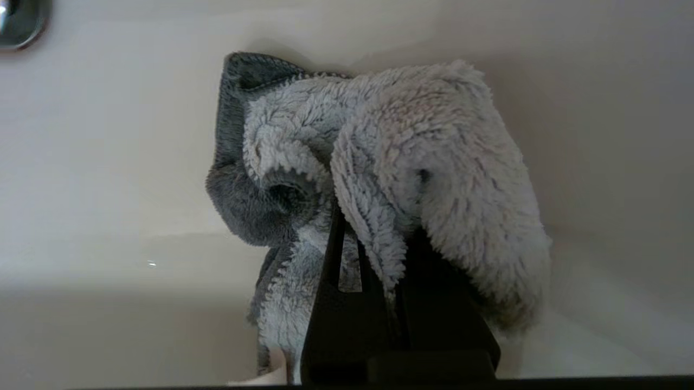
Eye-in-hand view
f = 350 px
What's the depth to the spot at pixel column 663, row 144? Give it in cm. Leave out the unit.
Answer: 11.6
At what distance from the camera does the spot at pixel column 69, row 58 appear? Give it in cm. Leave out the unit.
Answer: 14.6
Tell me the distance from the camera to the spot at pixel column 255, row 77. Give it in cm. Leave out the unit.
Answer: 12.3
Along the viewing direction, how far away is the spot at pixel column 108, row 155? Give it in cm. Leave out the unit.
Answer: 16.2
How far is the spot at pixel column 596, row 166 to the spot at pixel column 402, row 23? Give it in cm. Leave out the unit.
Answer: 8.7
